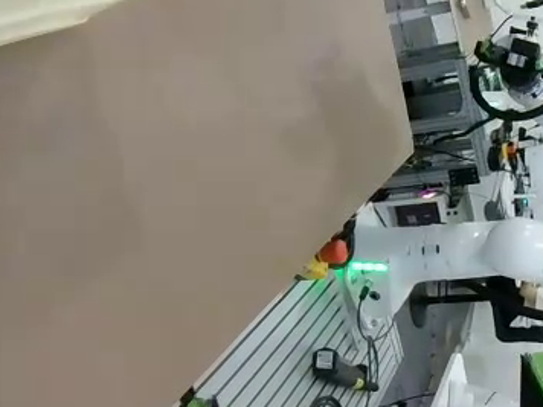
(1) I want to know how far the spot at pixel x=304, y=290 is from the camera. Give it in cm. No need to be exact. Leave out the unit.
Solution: 100
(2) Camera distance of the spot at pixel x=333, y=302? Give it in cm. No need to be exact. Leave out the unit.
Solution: 109
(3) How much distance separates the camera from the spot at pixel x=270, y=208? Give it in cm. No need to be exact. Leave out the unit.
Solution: 67
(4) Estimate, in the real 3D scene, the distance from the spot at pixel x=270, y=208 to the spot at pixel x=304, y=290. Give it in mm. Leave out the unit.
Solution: 364
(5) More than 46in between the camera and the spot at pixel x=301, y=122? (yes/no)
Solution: no
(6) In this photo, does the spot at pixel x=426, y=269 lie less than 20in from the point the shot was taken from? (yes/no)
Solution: no
